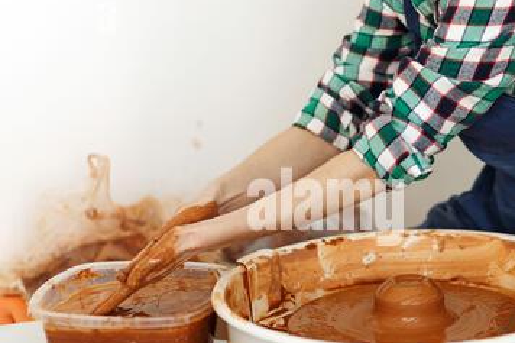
The vector from the brown plastic container at pixel x=126, y=335 to the pottery wheel at pixel x=408, y=313 has a length of thirty-six centimetres.
